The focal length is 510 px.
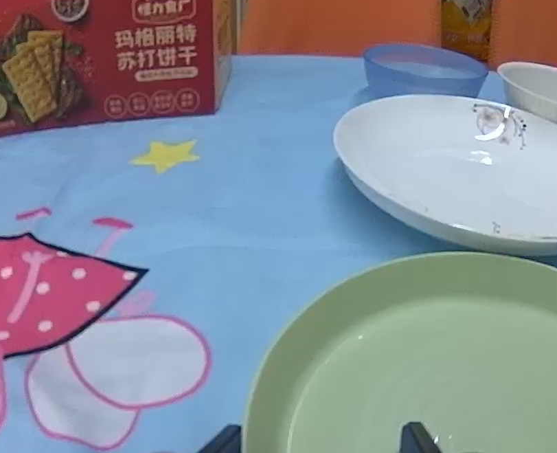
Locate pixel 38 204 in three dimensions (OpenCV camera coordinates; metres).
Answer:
(-0.152, -0.019, 0.299)

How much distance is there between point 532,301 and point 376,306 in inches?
2.64

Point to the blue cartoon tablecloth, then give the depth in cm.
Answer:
(62, 240), 26.4 cm

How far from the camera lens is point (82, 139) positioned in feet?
1.23

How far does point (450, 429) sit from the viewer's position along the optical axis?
0.499 feet

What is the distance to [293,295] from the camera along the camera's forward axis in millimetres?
222

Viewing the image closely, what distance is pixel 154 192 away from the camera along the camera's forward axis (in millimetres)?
302

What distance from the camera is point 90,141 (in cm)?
37.1

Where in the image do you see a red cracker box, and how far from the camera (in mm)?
(90, 61), 369 mm

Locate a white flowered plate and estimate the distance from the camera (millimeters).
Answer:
(481, 178), 308 millimeters

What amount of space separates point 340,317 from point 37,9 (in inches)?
13.24

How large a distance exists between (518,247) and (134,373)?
174 mm

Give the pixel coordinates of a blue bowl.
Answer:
[423,68]

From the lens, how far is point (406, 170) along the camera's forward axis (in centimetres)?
31.1

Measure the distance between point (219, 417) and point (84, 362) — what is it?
6.4cm

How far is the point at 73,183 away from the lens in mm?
318

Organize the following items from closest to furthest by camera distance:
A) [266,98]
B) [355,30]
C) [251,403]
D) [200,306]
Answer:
[251,403] < [200,306] < [266,98] < [355,30]

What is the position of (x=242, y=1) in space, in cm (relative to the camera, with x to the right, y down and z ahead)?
(-11.3, -61.5, 130.4)

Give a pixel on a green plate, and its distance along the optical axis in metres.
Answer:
[481, 398], 0.160 metres

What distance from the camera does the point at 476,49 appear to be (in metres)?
1.22

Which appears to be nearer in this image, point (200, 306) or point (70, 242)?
point (200, 306)

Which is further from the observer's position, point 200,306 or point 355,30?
point 355,30
